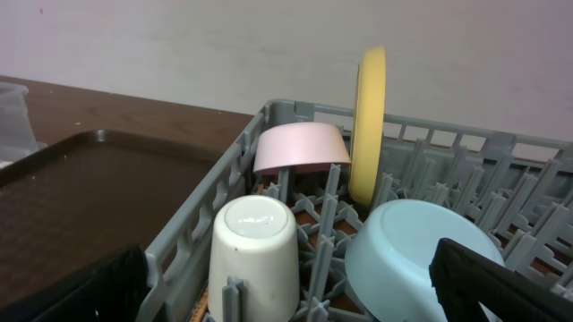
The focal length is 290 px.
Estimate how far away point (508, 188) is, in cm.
41.4
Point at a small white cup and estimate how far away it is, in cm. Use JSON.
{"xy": [253, 247], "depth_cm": 18.3}
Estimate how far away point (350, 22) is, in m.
0.51
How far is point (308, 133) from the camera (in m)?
0.31
